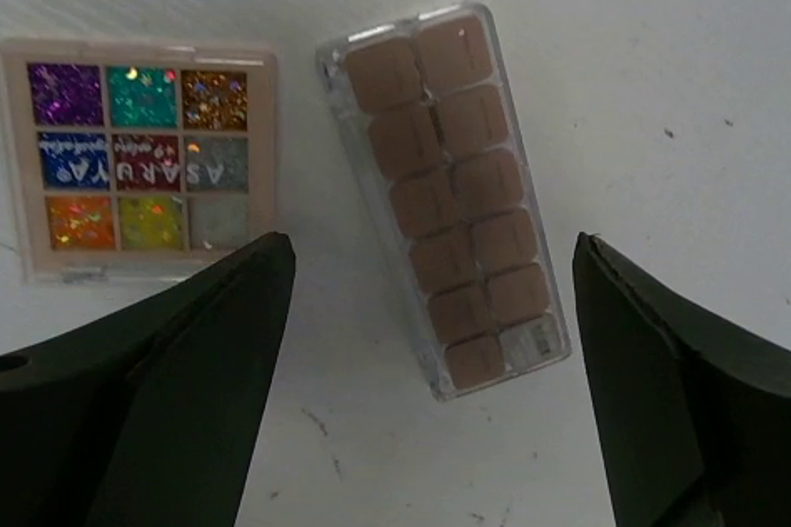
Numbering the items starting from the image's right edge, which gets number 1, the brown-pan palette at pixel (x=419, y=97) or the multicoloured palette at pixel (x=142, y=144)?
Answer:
The brown-pan palette
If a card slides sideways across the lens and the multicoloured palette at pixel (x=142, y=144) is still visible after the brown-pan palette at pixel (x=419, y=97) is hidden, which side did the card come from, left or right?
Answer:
Right
